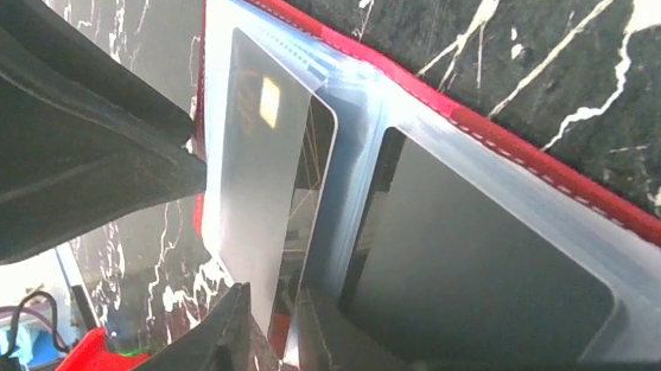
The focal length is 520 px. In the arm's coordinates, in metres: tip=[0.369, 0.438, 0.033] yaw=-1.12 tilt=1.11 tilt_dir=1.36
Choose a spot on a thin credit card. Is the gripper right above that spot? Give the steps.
Thin credit card: at (278, 119)
Spot straight below the gripper: (275, 291)
Offset right in the picture ≈ 0.004 m
Offset up in the picture ≈ 0.049 m
Picture right, in the arm's axes = (cos(yaw), sin(yaw)) = (cos(-1.12), sin(-1.12)) = (0.436, -0.900)
Picture up, in the arm's axes = (-sin(yaw), cos(yaw)) = (0.900, 0.436)
Move = offset right · picture right + offset up · picture up = 0.004 · (0.436, -0.900) + 0.049 · (0.900, 0.436) = (0.046, 0.018) m
New position = tip + move = (0.369, 0.438) + (0.046, 0.018) = (0.415, 0.456) m
Distance to move = √(0.046² + 0.018²) = 0.049 m
Lined up (within 0.02 m)? 0.049 ≥ 0.02, so no
